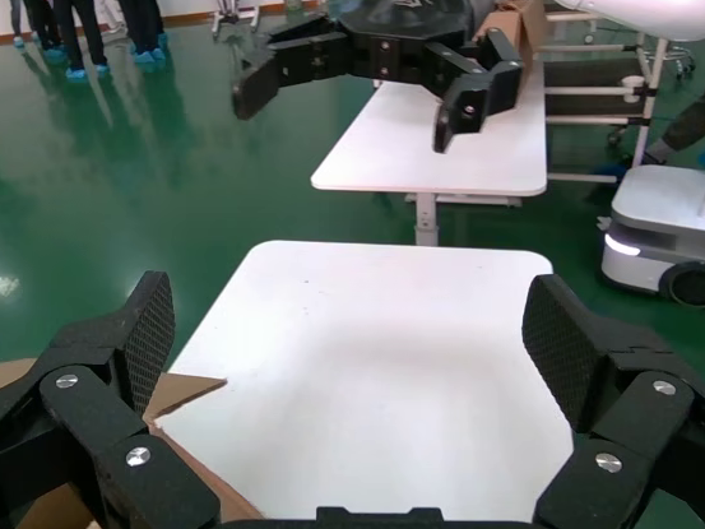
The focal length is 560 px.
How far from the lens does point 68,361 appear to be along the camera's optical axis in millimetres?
110

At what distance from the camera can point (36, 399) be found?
0.336ft

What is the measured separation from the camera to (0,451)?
0.091 metres

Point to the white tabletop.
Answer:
(377, 357)

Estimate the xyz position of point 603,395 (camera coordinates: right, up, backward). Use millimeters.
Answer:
(54, -29, -124)

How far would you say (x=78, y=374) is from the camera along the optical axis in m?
0.104

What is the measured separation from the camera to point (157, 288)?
0.141 meters

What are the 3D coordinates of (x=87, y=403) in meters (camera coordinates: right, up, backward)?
(-0.047, -0.025, -0.096)

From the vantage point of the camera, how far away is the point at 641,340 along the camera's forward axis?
126mm

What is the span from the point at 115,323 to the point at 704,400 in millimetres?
122

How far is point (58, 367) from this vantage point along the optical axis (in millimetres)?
106

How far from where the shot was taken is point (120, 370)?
0.116 m

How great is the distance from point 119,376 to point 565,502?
0.089 metres
